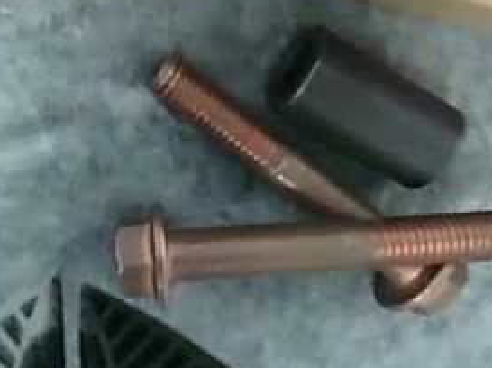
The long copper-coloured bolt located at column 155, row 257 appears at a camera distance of 14.7 cm.
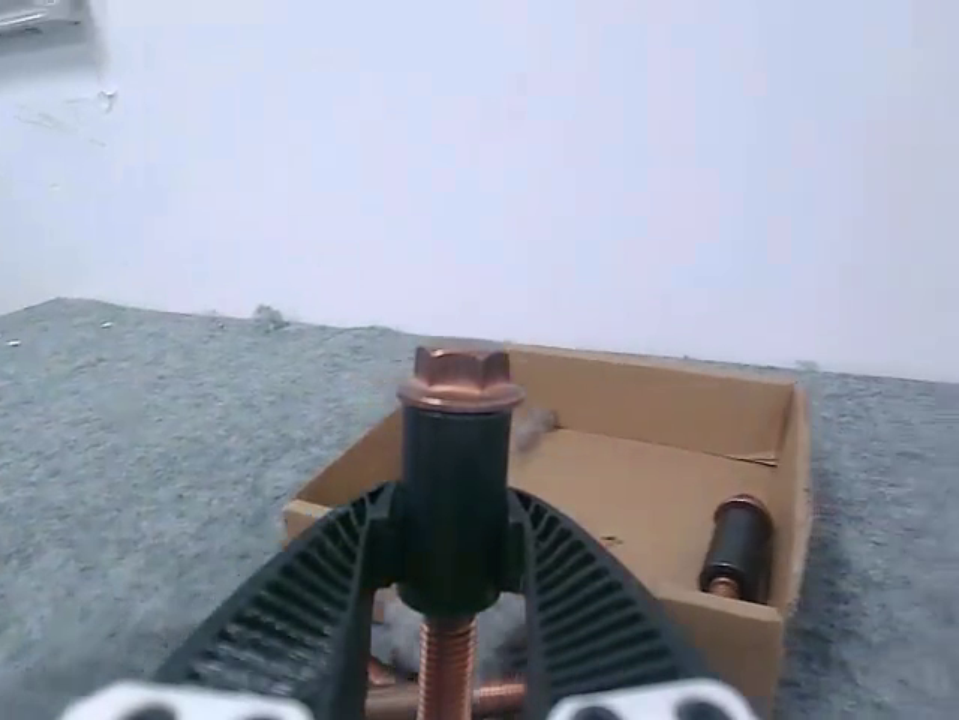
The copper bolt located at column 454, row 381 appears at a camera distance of 10.5 cm.
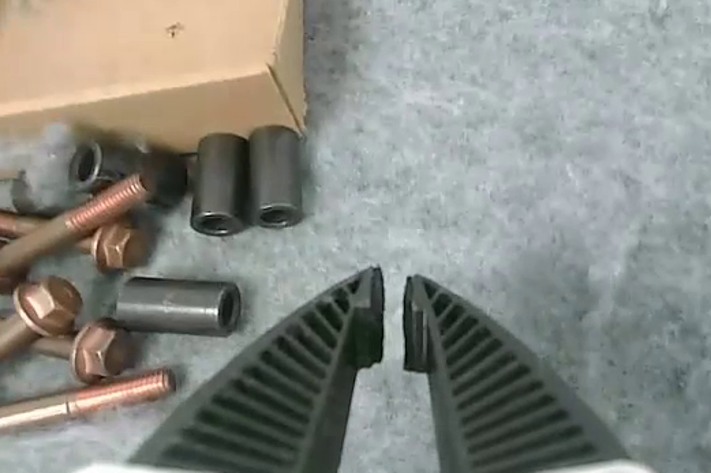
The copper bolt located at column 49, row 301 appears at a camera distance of 19.2 cm.
